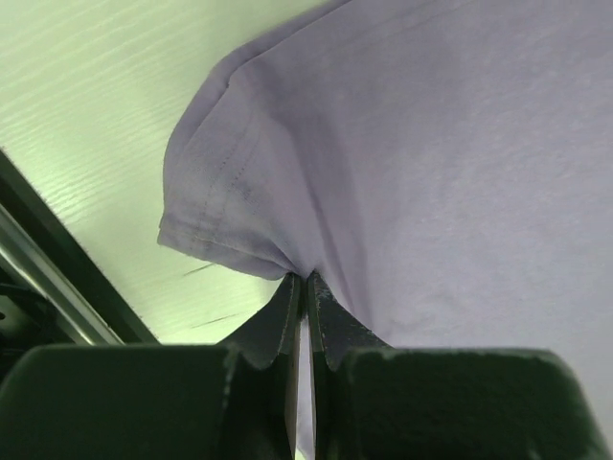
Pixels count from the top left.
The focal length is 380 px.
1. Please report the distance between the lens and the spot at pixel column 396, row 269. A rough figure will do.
9 inches
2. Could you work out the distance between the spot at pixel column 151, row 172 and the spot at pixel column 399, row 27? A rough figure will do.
5 inches
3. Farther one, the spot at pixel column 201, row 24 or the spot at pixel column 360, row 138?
the spot at pixel column 360, row 138
